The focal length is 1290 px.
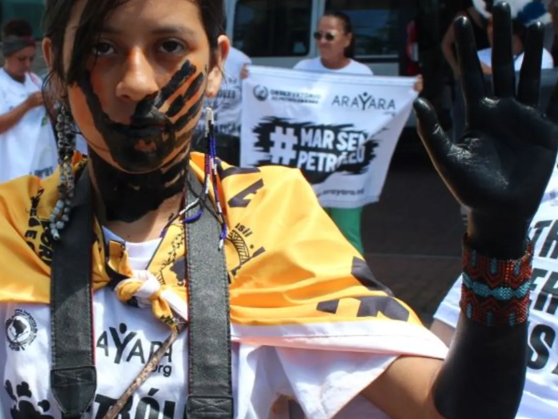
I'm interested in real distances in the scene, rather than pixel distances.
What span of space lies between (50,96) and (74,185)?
18 centimetres

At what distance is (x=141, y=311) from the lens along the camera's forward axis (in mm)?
2043

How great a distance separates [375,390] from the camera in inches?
78.6

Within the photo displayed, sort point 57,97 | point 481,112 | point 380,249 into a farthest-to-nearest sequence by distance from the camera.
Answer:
point 380,249 → point 57,97 → point 481,112

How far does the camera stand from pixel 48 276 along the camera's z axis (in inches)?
81.0

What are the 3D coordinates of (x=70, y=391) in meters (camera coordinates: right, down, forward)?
(-0.32, 0.28, 1.94)

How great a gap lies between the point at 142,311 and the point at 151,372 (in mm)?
111

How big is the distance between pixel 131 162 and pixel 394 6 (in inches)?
466

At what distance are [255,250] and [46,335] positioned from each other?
36 cm

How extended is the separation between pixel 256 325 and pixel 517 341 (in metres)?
0.41

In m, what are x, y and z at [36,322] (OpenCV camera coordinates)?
(-0.39, 0.18, 2.03)

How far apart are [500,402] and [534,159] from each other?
1.15ft

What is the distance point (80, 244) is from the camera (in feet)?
6.84

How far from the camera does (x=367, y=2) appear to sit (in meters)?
13.7

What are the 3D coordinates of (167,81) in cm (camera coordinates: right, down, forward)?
(-18, -20, 204)

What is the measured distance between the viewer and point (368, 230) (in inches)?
441

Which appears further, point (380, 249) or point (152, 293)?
point (380, 249)

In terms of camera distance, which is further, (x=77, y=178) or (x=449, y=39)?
(x=449, y=39)

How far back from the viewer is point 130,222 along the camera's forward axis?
2155 mm

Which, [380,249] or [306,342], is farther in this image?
[380,249]

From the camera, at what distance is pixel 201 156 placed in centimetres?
225

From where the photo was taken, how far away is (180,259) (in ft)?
6.88

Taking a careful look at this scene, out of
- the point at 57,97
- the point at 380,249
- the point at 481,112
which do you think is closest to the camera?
the point at 481,112
